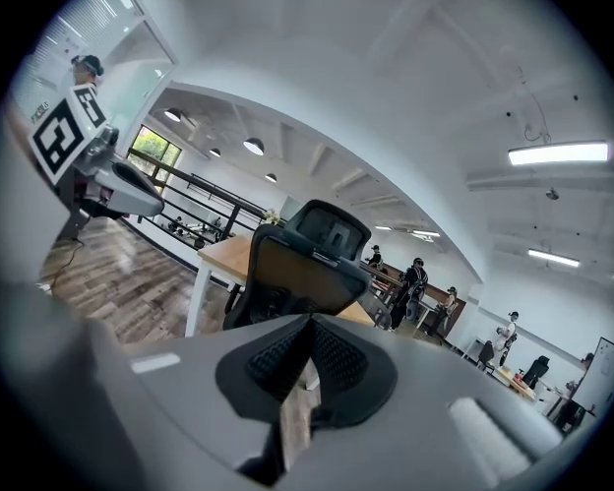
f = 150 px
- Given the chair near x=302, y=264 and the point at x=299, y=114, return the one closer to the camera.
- the chair near x=302, y=264
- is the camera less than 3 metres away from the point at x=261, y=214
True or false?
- true
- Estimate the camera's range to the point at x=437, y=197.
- 1.74 metres
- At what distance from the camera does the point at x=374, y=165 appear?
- 1.57 metres
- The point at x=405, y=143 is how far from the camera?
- 1.50 metres
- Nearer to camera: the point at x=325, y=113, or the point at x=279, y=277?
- the point at x=279, y=277
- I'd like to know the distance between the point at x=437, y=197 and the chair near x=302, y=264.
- 2.45 metres
